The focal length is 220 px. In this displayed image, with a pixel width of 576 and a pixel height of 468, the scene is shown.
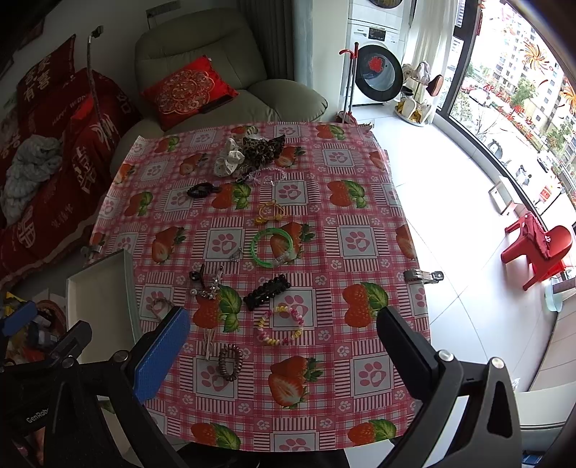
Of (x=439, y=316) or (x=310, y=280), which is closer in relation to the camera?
(x=310, y=280)

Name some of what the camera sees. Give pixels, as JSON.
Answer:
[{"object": "coil hair tie", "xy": [229, 362]}]

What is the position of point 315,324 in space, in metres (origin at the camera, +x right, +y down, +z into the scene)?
(0.052, 0.126, 0.337)

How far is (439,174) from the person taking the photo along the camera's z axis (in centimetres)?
133.1

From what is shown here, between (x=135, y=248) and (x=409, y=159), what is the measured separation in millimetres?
1742

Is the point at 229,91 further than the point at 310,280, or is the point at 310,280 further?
the point at 229,91

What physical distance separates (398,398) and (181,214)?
55.3cm

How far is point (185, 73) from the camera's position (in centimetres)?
80.9

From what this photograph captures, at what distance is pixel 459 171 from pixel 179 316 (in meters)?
2.103

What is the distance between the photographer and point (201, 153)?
1.799 feet

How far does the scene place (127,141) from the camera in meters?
0.734

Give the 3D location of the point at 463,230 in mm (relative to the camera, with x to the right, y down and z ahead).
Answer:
(1208, -105, 1108)

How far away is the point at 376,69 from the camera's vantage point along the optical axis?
114.0 cm

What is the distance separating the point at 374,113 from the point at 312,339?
2117mm

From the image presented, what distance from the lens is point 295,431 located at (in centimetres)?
25.3

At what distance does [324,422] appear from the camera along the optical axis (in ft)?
0.849

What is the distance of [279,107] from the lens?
78.6 cm

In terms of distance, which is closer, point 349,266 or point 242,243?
point 349,266
